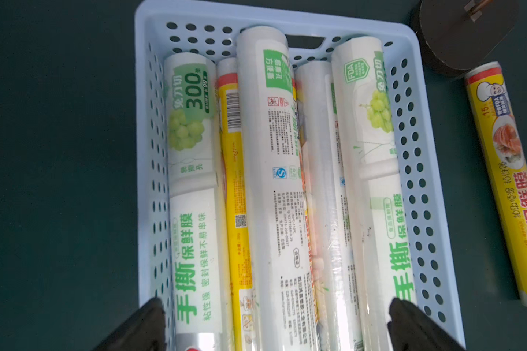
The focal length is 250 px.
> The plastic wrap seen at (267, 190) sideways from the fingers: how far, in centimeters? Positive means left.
+1.1
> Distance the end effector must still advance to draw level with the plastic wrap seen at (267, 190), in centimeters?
10.1
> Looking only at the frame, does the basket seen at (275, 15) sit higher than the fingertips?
yes
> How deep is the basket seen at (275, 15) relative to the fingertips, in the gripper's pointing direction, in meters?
0.182
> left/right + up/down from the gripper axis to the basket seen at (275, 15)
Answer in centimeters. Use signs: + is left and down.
+0.5, -10.7
